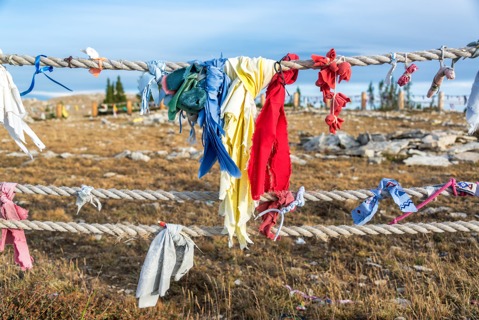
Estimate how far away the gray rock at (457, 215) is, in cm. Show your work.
Opposite edges: (448, 214), (467, 215)
True size ≈ 26.0 cm
Size in the image = √((467 − 448)² + (215 − 214)²) = 19 px
Focal length ≈ 330 px
Depth = focal length × true size / size in the image = 330 × 26.0 / 19 = 451.6 cm
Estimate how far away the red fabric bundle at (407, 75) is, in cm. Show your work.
Opposite edges: (416, 65), (400, 86)
True size ≈ 15.2 cm
Size in the image = √((416 − 400)² + (86 − 65)²) = 26 px
Depth = focal length × true size / size in the image = 330 × 15.2 / 26 = 192.9 cm
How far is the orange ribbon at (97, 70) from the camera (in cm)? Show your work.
Opposite edges: (103, 57), (95, 76)
True size ≈ 13.9 cm
Size in the image = √((103 − 95)² + (76 − 57)²) = 21 px
Depth = focal length × true size / size in the image = 330 × 13.9 / 21 = 218.4 cm
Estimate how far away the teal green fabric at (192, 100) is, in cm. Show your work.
Opposite edges: (191, 63), (191, 112)
True size ≈ 28.5 cm
Size in the image = 112 − 63 = 49 px
Depth = focal length × true size / size in the image = 330 × 28.5 / 49 = 191.9 cm
